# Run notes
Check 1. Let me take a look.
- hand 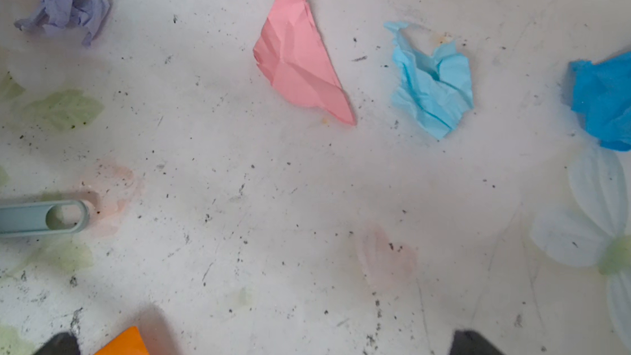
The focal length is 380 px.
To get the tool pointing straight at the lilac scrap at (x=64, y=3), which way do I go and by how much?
left 13.0 cm; up 4.8 cm
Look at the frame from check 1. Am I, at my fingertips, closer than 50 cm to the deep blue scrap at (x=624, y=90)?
yes
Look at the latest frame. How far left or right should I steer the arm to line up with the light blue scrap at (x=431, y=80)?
right 10.6 cm
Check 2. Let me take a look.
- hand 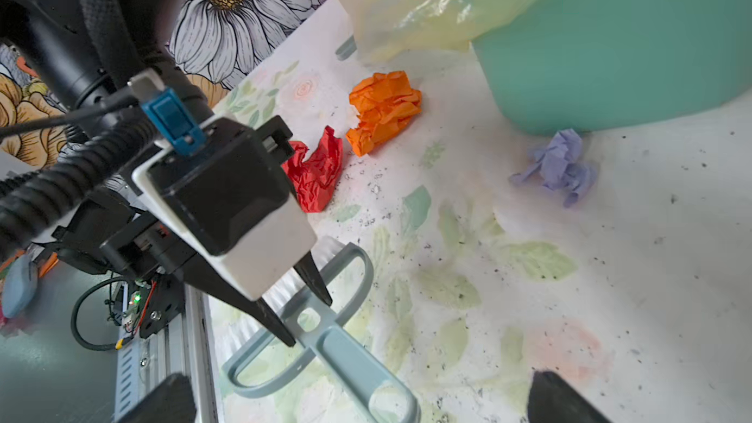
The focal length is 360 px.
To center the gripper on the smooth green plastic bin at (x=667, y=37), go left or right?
right
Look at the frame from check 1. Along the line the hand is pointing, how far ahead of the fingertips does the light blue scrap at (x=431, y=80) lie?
around 16.1 cm
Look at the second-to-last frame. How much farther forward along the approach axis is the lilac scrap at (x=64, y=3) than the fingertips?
around 20.3 cm
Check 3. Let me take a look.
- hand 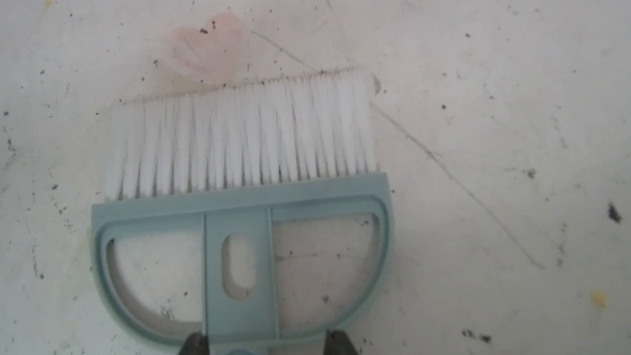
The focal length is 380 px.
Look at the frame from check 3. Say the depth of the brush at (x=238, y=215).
around 14.2 cm
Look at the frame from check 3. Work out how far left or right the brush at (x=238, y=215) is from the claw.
left 0.8 cm
